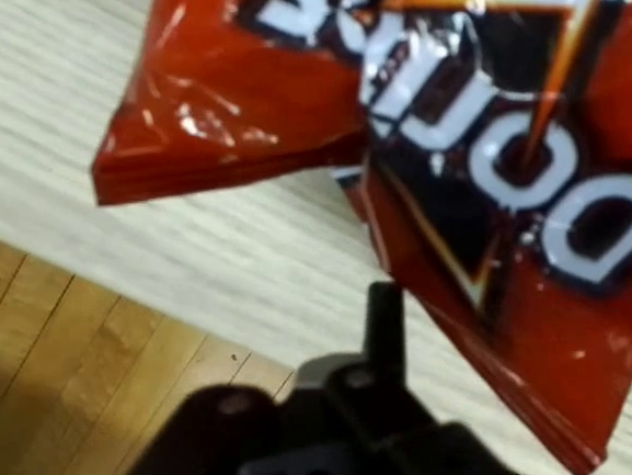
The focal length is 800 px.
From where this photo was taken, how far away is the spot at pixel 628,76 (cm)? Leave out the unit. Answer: 10.9
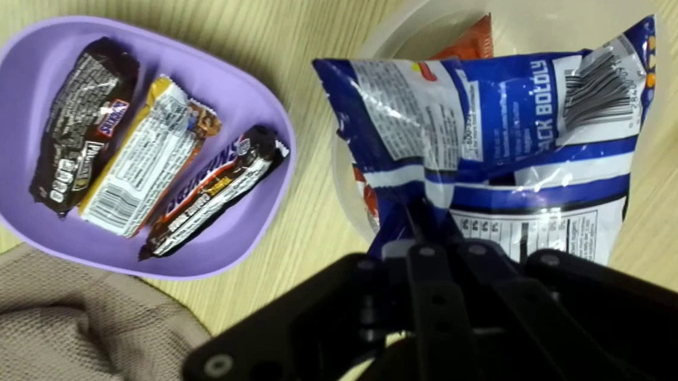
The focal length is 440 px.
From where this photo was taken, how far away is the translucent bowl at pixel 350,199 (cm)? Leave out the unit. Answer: 26.8
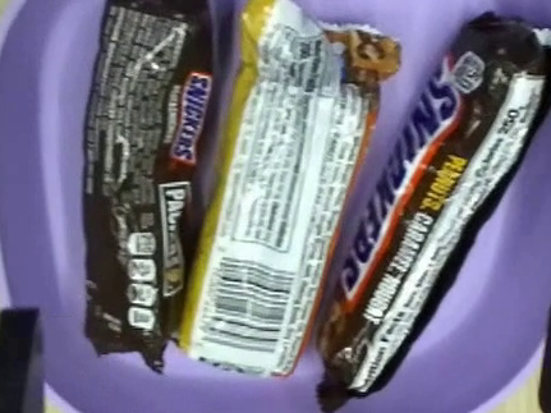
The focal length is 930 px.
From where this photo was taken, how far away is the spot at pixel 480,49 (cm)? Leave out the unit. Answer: 28.9
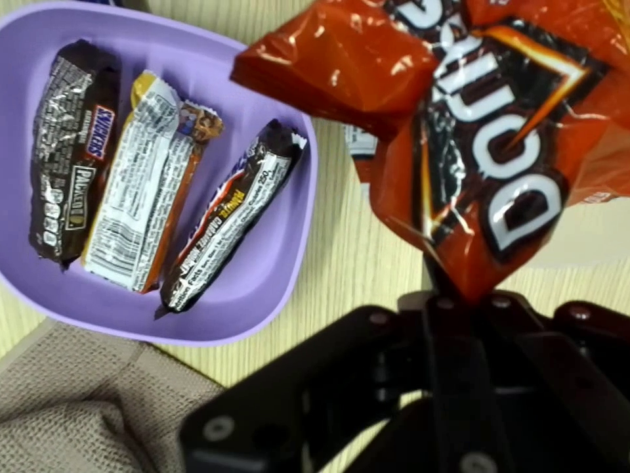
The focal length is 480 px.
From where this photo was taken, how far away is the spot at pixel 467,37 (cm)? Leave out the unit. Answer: 11.4
